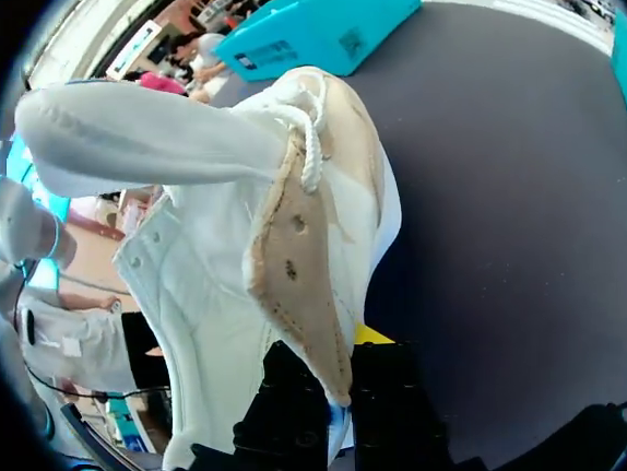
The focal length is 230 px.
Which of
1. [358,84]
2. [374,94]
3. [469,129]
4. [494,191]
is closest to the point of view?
[494,191]

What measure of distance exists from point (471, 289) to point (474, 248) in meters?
0.032

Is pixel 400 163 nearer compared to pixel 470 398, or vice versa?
pixel 470 398

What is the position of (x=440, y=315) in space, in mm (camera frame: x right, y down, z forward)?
(95, 61, 148)

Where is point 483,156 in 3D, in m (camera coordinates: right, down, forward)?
(0.147, -0.071, 0.153)

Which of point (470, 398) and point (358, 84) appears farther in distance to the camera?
point (358, 84)

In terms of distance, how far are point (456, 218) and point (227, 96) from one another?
65.1cm

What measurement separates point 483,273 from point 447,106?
0.173 meters

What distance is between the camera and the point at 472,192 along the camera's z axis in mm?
154

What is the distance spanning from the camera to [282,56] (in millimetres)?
303

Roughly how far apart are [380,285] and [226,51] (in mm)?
541

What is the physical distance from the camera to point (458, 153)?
168 millimetres

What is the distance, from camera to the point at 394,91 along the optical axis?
226mm

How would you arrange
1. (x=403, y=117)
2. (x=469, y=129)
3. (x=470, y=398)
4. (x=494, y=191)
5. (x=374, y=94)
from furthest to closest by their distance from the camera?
(x=374, y=94) → (x=403, y=117) → (x=469, y=129) → (x=494, y=191) → (x=470, y=398)

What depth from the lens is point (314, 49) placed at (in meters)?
0.252

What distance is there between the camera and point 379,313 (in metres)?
0.177

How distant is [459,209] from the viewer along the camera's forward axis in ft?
0.520

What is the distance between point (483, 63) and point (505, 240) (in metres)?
0.230

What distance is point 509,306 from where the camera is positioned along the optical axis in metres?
0.117

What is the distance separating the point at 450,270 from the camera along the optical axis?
0.152 meters

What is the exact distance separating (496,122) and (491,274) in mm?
148

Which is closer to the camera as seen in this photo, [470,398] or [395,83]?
[470,398]

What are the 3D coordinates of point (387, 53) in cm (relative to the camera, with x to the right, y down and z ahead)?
(10.1, -27.7, 25.3)
